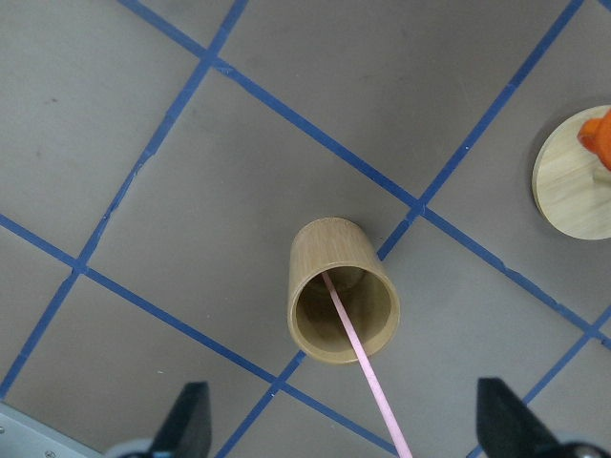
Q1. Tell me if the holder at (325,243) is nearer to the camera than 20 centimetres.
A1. No.

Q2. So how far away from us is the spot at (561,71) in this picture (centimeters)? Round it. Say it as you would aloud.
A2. Thirty-nine centimetres.

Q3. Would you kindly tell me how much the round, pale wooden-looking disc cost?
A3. I'm sorry, but I can't tell its price from a photo.

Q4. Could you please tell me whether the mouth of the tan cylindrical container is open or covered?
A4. It is open, with no lid over it.

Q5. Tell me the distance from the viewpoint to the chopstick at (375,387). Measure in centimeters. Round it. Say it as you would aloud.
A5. Thirty centimetres.

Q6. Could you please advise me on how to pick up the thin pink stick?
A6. Please grip it gently and draw it out along its length, so that nothing around it gets knocked over.

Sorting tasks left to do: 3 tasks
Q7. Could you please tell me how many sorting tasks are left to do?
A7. 3 tasks

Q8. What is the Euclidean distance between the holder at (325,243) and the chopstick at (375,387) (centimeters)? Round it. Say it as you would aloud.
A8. Eleven centimetres.

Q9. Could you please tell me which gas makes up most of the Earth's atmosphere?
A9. Nitrogen

